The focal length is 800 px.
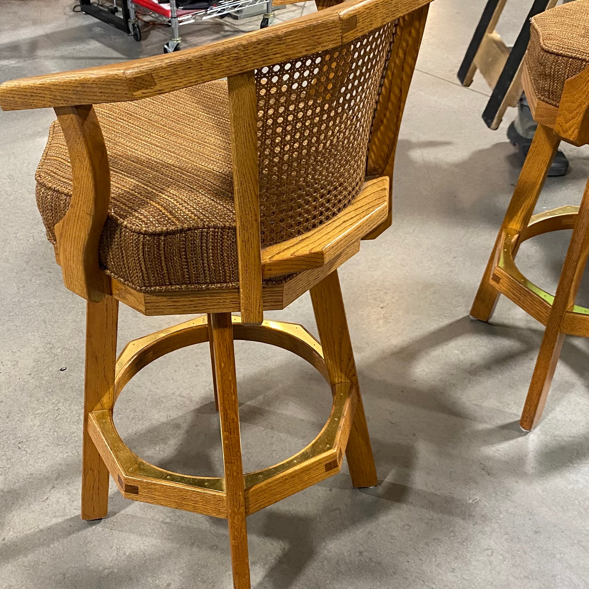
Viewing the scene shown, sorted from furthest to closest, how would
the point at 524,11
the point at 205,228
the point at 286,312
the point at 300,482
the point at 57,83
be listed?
the point at 524,11
the point at 286,312
the point at 300,482
the point at 205,228
the point at 57,83

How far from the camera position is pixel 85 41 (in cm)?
392

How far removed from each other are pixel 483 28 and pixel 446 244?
2.36 feet

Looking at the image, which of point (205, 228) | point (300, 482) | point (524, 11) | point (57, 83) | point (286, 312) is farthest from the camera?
point (524, 11)

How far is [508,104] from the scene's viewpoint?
97.0 inches

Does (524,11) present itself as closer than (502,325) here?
No

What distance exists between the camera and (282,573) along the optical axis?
4.69 feet

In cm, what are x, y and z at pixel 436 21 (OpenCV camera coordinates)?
(71, -137, 400)

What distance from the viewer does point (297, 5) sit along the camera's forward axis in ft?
14.8

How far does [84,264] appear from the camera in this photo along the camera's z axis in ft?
3.42

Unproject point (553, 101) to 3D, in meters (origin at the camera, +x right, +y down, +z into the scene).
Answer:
(0.49, -0.37, 1.52)

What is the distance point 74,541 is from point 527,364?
110cm

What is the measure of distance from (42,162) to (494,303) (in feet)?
4.05

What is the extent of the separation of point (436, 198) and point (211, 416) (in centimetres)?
118

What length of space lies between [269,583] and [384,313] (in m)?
0.86

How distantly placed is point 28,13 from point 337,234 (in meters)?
3.93

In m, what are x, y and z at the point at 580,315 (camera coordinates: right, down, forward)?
(0.58, 0.04, 1.64)

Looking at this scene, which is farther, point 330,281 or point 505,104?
point 505,104

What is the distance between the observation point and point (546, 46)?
1482mm

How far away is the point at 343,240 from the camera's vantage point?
1100 mm

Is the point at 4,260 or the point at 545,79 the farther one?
the point at 4,260

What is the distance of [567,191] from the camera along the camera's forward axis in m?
2.57

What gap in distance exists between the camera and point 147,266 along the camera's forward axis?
1.01m
